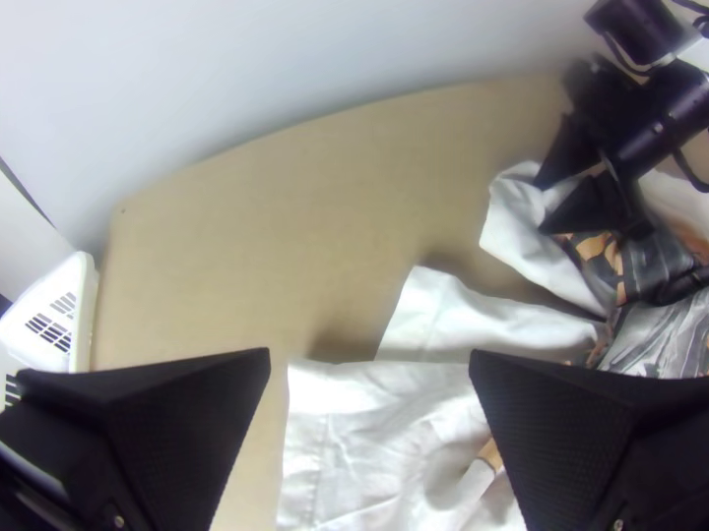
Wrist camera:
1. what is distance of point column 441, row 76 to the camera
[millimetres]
About 597 mm.
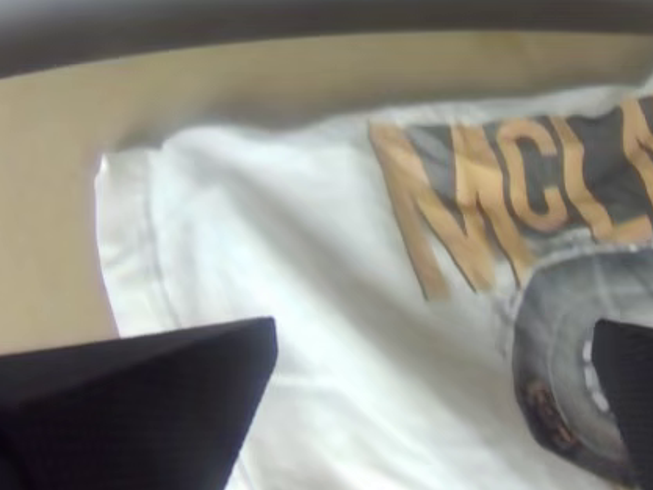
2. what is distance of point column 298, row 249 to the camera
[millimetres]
About 265 mm.
